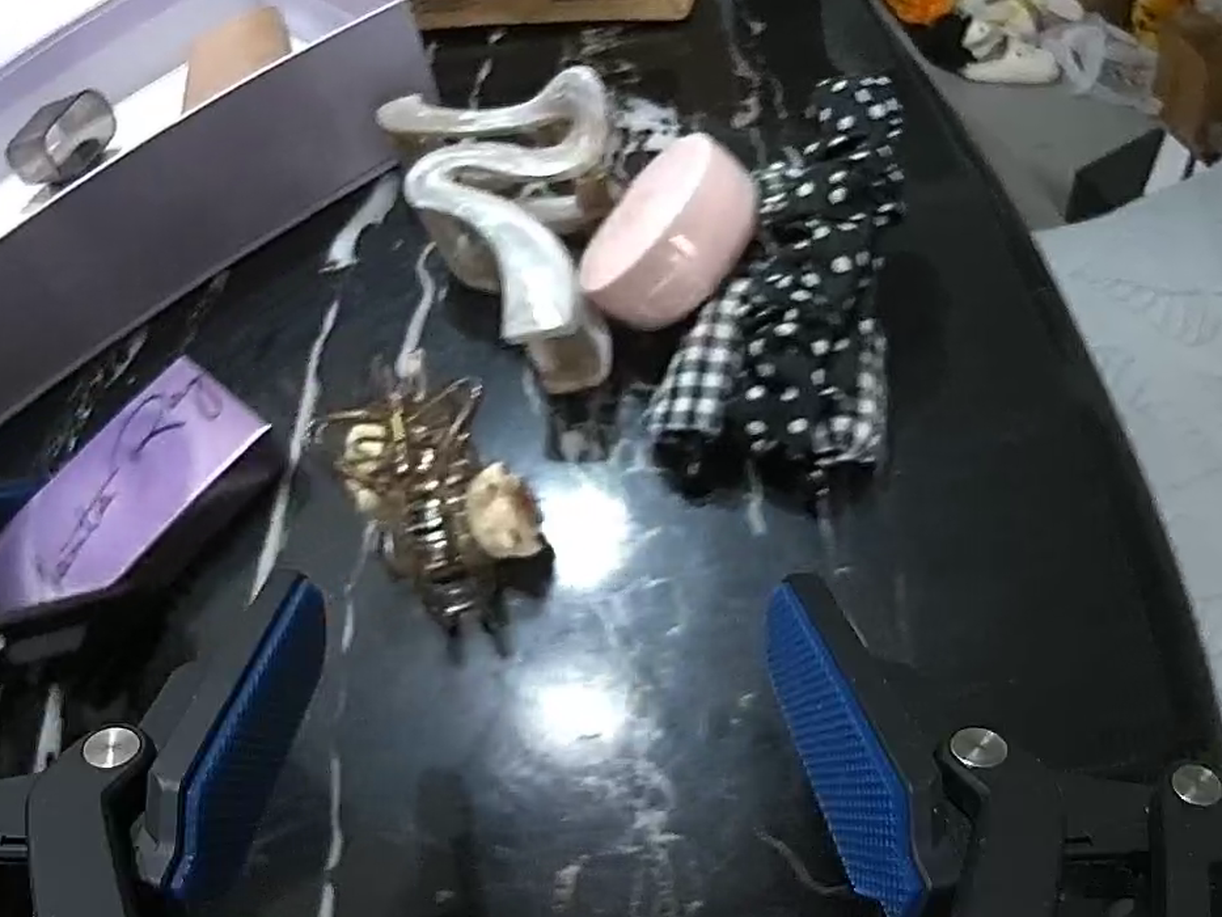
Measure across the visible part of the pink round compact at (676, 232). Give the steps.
Actual size ~ 4.8 cm
Edge pixels: (609, 316), (735, 159)
Size in pixels = sqrt((735 - 609)**2 + (316 - 159)**2) = 201 px
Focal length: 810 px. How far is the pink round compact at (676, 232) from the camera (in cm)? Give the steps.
Depth = focal length * actual size / size in pixels = 810 * 4.8 / 201 = 19.3 cm
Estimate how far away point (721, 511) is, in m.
0.174
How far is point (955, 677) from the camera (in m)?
0.137
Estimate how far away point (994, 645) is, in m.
0.139
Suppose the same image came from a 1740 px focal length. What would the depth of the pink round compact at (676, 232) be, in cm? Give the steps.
Depth = focal length * actual size / size in pixels = 1740 * 4.8 / 201 = 41.6 cm
